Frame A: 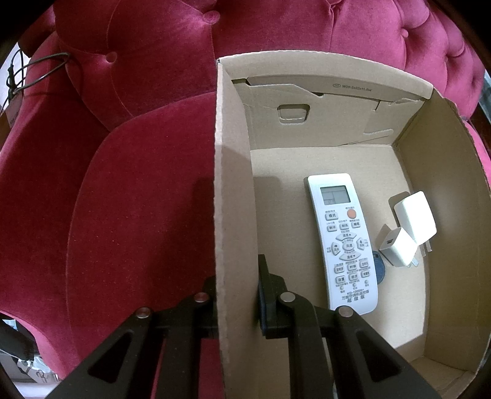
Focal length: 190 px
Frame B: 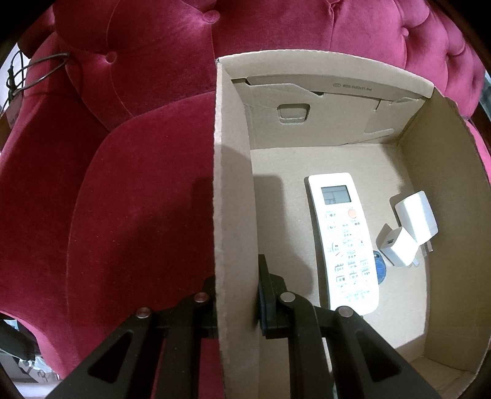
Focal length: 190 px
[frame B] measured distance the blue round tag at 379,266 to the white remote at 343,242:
0.051 meters
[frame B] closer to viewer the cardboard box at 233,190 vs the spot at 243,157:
The cardboard box at 233,190
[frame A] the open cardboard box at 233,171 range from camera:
0.085 meters
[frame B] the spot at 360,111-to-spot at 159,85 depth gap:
0.111 meters
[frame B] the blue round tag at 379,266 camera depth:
0.136 meters
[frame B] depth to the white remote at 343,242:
0.140 meters
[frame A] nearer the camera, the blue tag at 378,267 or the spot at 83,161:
The blue tag at 378,267
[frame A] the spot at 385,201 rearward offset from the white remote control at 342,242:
0.022 meters
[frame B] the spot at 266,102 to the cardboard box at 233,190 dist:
0.106 meters
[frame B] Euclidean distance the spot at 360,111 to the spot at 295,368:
0.203 meters
